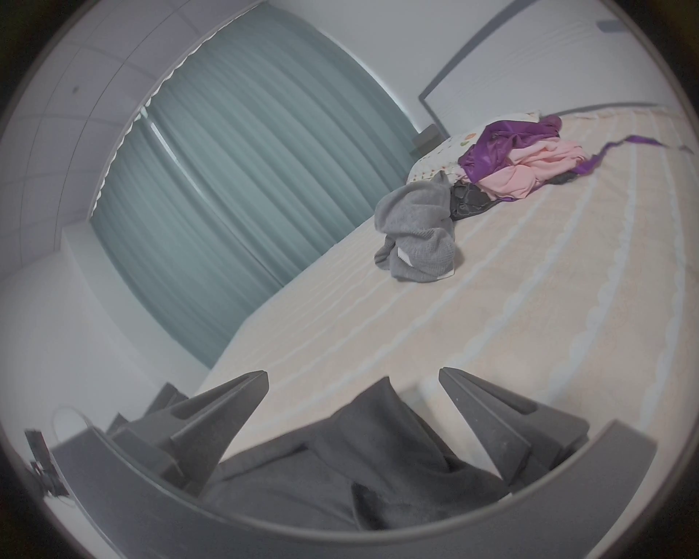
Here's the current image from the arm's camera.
From the camera, how far is pixel (325,451), in cm?
14.4 cm.
From the camera, how far is pixel (471,163), in cm?
30.8 cm.
From the camera, how far is pixel (332,136), in cm?
121.7 cm.
From the camera, how far is pixel (221,169), in cm?
119.8 cm.
